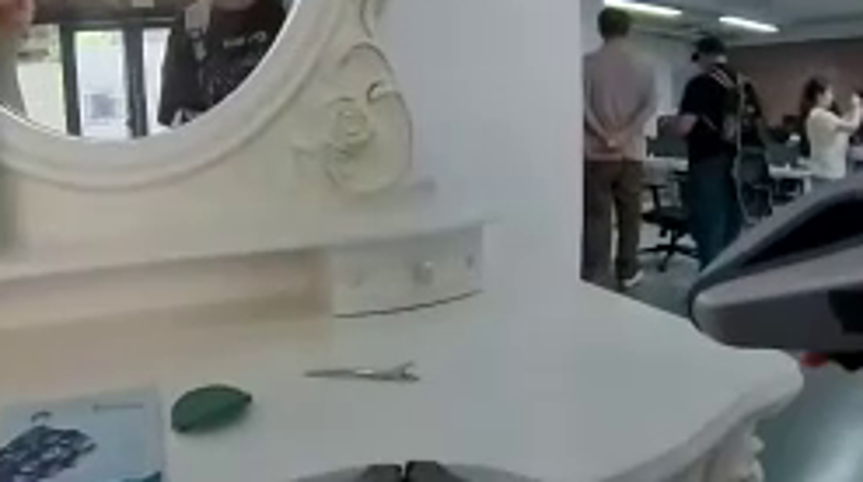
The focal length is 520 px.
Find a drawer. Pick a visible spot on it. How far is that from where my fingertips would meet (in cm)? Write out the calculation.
Where the fingertips would meet: at (440, 464), depth ≈ 11.0 cm
Drawer: at (421, 267), depth ≈ 53.7 cm
Ahead = object depth - fingertip depth = 53.7 - 11.0 = 42.7 cm
Right of the fingertips ≈ 0.9 cm
Down from the fingertips ≈ -0.7 cm
Total distance = sqrt(ahead^2 + right^2 + down^2) = sqrt(42.7^2 + 0.9^2 + (-0.7)^2) = 42.7 cm
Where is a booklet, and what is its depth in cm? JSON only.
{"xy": [64, 466], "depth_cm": 26.2}
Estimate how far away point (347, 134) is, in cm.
60.3
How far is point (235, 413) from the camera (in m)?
0.338
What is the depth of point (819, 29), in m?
4.767
